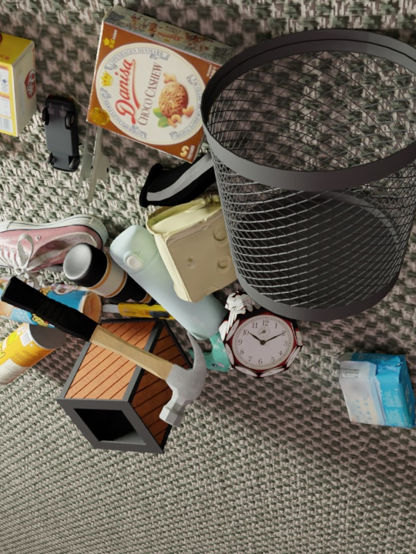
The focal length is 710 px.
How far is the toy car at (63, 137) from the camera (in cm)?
92.8
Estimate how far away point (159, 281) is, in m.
1.004
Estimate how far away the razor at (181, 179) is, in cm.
89.1
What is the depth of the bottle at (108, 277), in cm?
105.8
